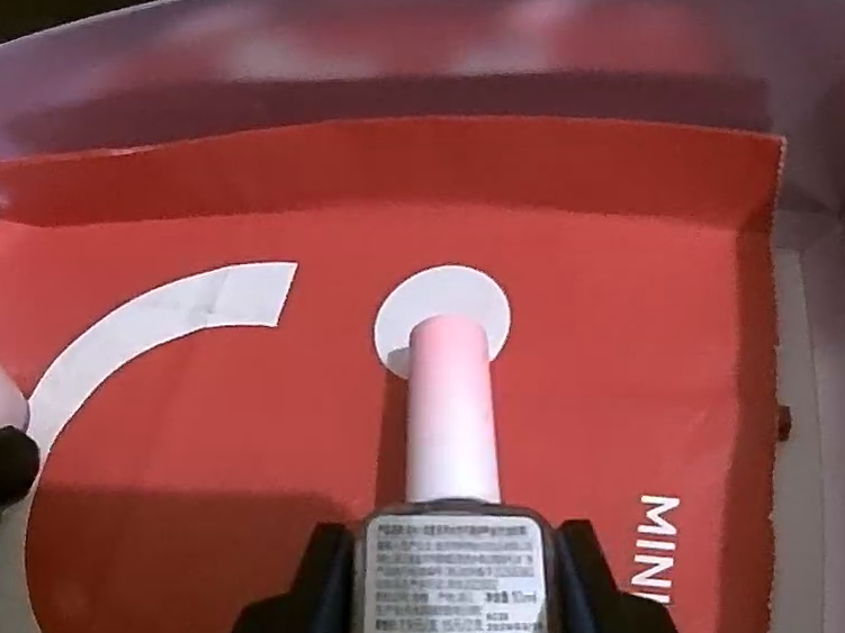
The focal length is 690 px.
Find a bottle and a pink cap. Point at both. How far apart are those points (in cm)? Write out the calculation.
Bottle: pixel (457, 620), depth ≈ 10.3 cm
Pink cap: pixel (450, 361), depth ≈ 13.9 cm
Gap in the image plane ≈ 4.1 cm
Depth gap = 13.9 - 10.3 = 3.6 cm
Total distance = √(gap in the image plane² + depth gap²) = √(4.1² + 3.6²) = 5.5 cm
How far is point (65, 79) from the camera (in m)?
0.175
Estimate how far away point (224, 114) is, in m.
0.178
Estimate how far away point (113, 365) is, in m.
0.174
